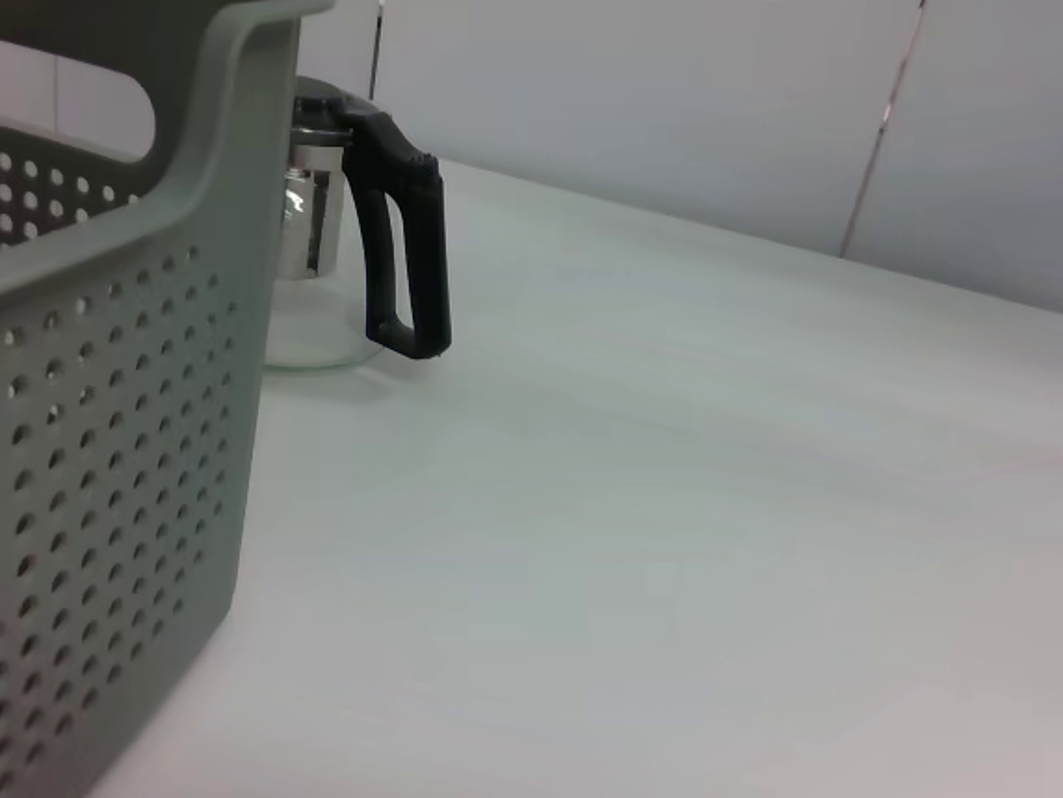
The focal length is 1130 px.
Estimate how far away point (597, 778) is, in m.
0.329
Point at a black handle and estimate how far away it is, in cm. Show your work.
Location: (383, 164)
Edges: (385, 113), (418, 360)
Apparent size = √((418 - 385)² + (360 - 113)²) = 249 px
Physical size ≈ 10.9 cm
Distance from the camera = focal length × physical size / apparent size = 1130 × 10.9 / 249 = 49.5 cm
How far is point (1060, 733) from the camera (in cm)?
38.1
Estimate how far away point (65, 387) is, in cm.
22.9
